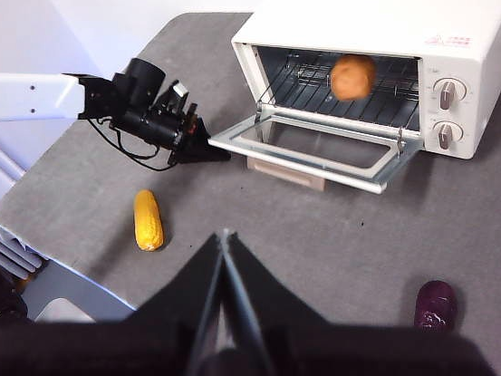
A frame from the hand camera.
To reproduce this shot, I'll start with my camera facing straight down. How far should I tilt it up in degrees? 41°
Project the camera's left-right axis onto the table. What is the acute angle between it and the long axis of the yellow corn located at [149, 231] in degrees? 78°
